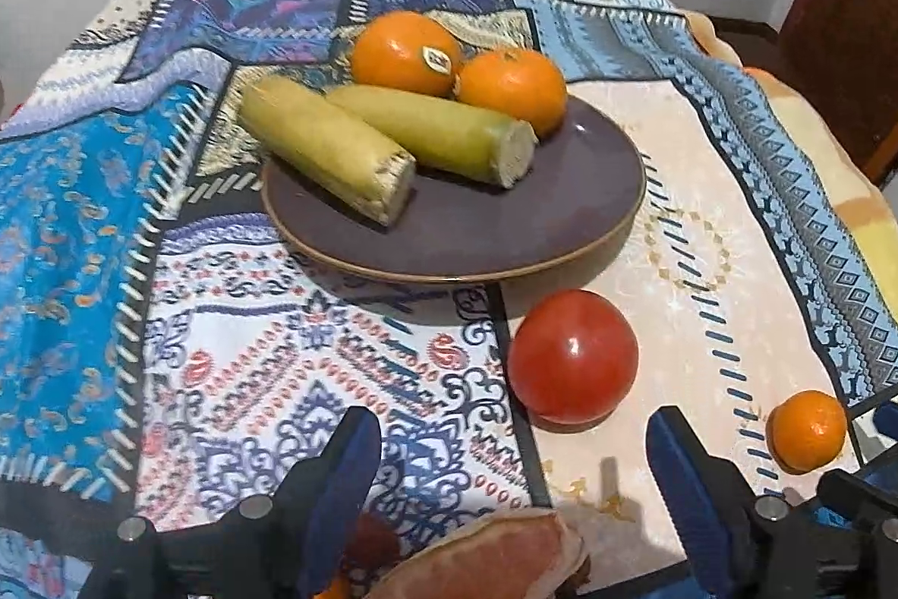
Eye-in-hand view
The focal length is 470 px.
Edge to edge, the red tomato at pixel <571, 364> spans 4.3 centimetres.
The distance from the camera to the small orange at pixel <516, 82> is 23.2 centimetres.
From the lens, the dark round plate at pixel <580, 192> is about 23.3 centimetres away.
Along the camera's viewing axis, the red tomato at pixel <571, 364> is 15.0 centimetres out.
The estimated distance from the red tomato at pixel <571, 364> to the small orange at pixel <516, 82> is 15.9 centimetres.
